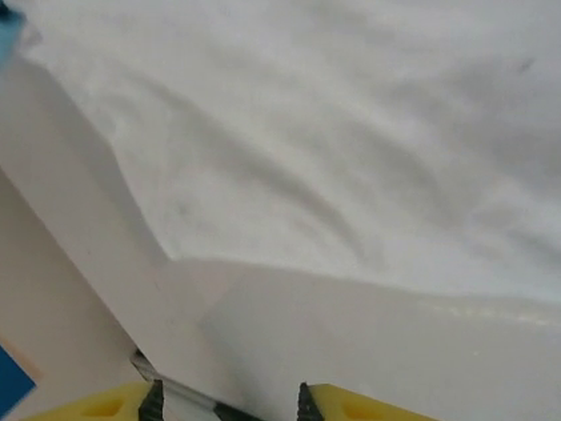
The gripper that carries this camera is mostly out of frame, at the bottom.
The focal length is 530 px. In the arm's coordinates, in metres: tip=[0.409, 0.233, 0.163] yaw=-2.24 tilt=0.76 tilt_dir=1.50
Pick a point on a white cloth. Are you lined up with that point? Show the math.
White cloth: at (393, 92)
Where the gripper would land, going straight down: (513, 51)
Error right in the image: about -0.034 m
Error up in the image: about -0.032 m
Image right, in the arm's axes = (cos(yaw), sin(yaw)) = (cos(-2.24), sin(-2.24)) = (-0.620, -0.784)
Image up, in the arm's axes = (-sin(yaw), cos(yaw)) = (0.784, -0.620)
Move = error right * image right + error up * image up = -0.034 * (-0.620, -0.784) + (-0.032) * (0.784, -0.620) = (-0.004, 0.046) m
Goal = tip + move = (0.409, 0.233) + (-0.004, 0.046) = (0.405, 0.279) m
Distance to move = sqrt((-0.004)^2 + 0.046^2) = 0.046 m
Lined up (within 0.02 m)? 0.046 >= 0.02, so no
